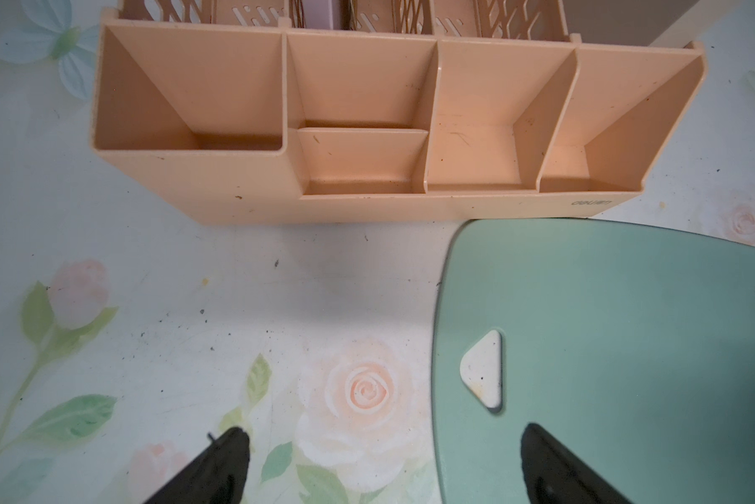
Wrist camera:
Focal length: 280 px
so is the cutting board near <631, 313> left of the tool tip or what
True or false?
false
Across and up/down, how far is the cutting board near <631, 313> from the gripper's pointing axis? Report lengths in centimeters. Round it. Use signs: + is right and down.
[21, 6]
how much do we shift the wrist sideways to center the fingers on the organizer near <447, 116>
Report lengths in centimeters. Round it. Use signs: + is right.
4
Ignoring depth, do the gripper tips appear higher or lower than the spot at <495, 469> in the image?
higher
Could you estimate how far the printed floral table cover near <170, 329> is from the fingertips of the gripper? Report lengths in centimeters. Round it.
18
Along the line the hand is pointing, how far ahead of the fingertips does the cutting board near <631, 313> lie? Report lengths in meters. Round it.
0.13
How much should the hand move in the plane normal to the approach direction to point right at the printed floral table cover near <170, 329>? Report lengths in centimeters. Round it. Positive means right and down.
[-15, 4]
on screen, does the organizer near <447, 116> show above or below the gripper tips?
above
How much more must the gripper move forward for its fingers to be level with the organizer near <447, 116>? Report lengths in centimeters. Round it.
17
